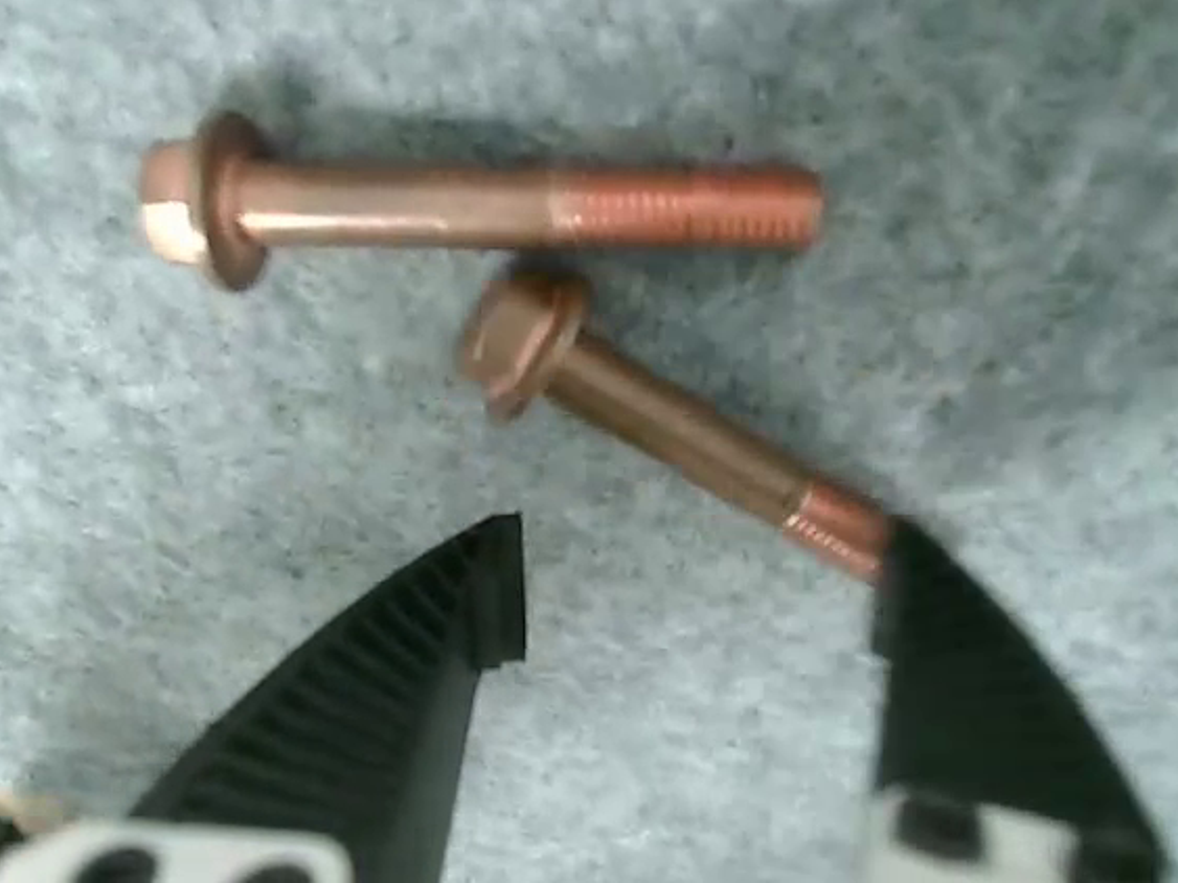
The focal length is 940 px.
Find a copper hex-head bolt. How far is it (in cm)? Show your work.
Position in the image: (220, 204)
Edge pixels: (141, 200), (821, 200)
Apparent size = 821 - 141 = 680 px
Actual size ~ 7.5 cm
Distance = focal length * actual size / apparent size = 940 * 7.5 / 680 = 10.4 cm
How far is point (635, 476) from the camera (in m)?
0.136
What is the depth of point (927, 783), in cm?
7.7
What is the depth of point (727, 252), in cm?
11.4
